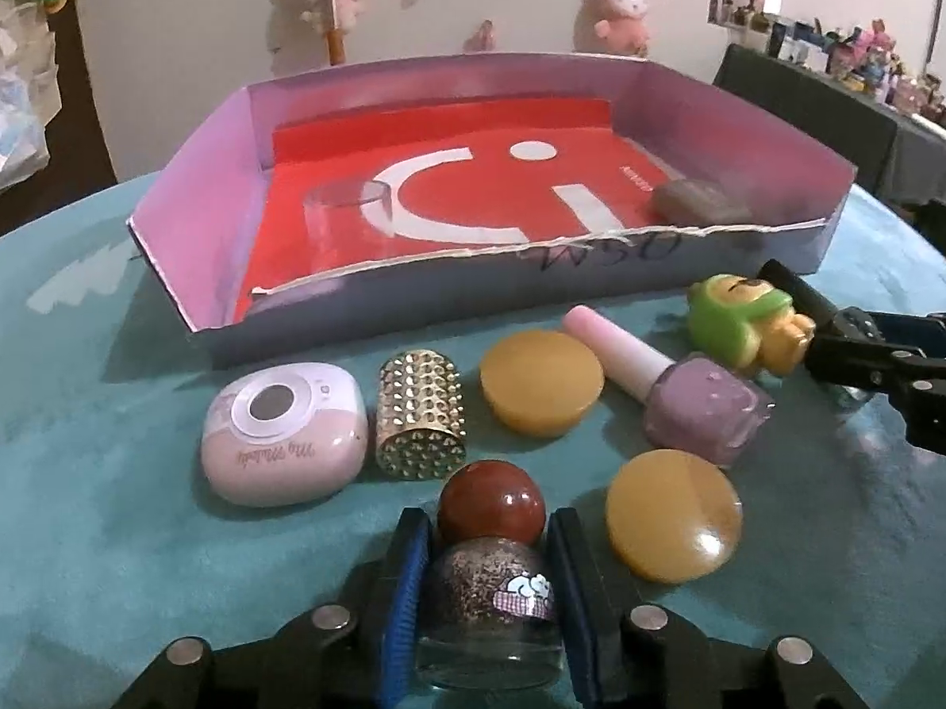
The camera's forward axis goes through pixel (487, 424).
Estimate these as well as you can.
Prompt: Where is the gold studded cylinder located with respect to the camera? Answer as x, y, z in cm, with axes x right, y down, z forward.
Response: (-1.7, 0.0, 13.2)

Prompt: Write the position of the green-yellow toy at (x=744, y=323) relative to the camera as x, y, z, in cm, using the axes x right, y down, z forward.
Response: (8.8, -2.6, 15.0)

